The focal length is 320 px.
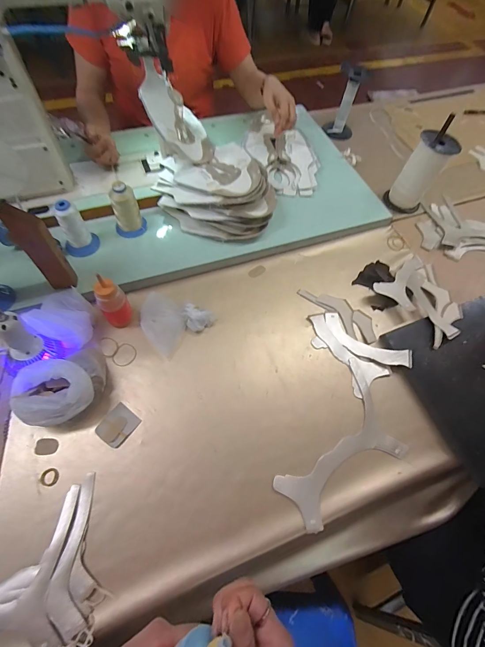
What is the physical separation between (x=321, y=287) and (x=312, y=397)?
257 millimetres

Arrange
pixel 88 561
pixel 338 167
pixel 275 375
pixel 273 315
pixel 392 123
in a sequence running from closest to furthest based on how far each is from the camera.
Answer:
1. pixel 88 561
2. pixel 275 375
3. pixel 273 315
4. pixel 338 167
5. pixel 392 123

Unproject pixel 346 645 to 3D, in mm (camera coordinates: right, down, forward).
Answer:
(209, 647, 635)

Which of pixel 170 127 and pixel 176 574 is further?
pixel 170 127

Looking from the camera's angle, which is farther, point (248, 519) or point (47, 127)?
point (47, 127)

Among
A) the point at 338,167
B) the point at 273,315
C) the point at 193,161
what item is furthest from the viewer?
the point at 338,167

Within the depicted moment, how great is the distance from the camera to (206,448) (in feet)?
1.782

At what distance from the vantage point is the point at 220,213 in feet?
2.320

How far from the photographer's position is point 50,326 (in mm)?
553

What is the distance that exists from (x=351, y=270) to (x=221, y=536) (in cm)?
59.2

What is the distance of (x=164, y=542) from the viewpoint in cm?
48.3

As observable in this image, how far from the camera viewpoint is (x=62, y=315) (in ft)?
1.862

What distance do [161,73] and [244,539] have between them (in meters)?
0.891

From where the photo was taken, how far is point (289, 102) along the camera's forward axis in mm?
768

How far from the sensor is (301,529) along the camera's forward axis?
49.1 centimetres

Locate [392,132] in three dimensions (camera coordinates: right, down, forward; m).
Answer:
(0.498, -0.631, 1.044)

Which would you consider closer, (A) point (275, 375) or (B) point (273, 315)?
(A) point (275, 375)

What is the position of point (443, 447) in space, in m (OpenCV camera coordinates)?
(0.356, 0.220, 0.560)

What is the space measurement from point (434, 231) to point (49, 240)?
0.886 metres

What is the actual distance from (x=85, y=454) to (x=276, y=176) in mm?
775

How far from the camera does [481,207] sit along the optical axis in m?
0.872

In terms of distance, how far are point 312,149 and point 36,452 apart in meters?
0.933

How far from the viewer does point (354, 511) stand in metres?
0.518
